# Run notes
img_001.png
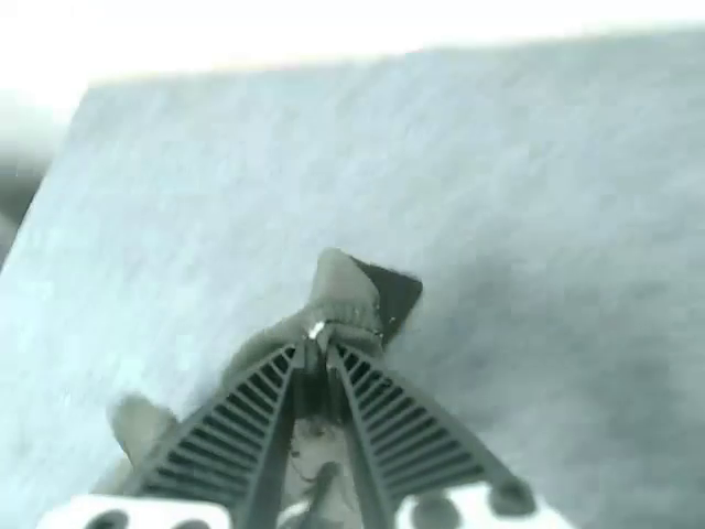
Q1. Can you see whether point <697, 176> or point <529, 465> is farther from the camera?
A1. point <697, 176>

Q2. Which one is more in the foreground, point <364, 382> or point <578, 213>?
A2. point <364, 382>

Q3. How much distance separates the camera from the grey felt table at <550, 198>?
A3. 35.7 cm

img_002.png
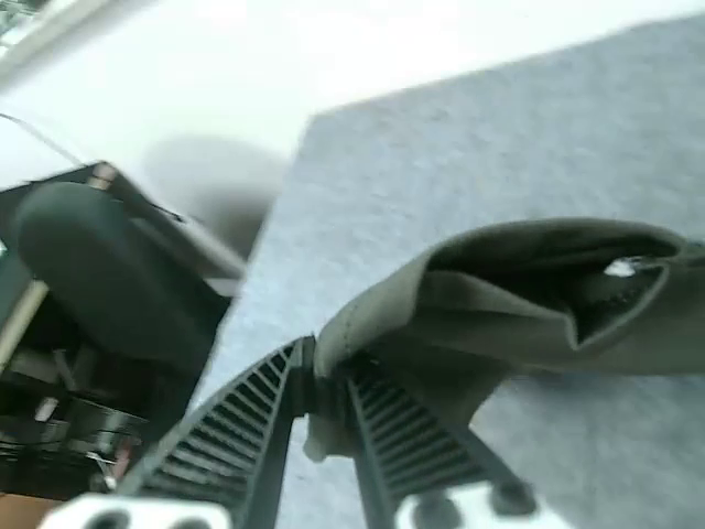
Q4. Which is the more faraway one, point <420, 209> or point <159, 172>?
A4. point <159, 172>

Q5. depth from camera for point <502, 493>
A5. 7.7 cm

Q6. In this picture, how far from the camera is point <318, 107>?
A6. 71.6 cm

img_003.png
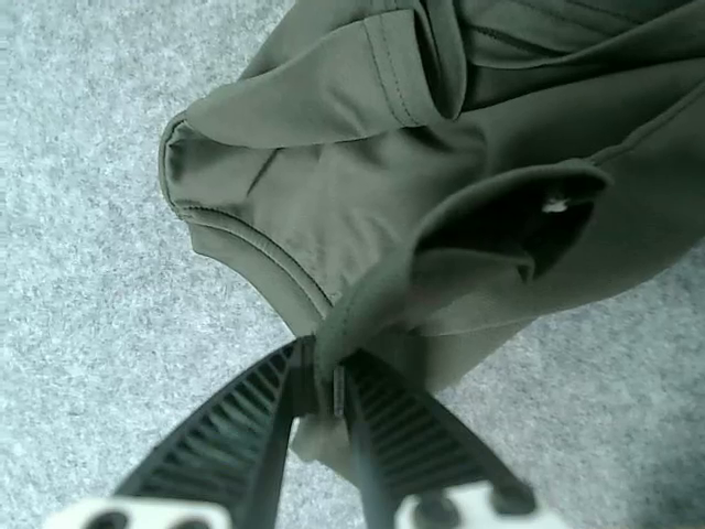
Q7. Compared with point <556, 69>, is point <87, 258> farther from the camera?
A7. yes

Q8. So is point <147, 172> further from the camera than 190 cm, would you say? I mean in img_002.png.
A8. no

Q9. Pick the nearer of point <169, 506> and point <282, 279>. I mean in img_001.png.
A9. point <169, 506>

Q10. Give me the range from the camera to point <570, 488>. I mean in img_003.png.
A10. 20.2 cm

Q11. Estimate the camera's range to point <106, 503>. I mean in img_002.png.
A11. 7.3 cm

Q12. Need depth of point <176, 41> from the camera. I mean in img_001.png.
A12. 50.9 cm

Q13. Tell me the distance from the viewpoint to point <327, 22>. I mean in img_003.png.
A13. 20.3 cm

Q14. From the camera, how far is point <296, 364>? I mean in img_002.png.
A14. 12.1 cm

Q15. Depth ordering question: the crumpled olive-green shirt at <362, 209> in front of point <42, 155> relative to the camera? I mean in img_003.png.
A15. yes

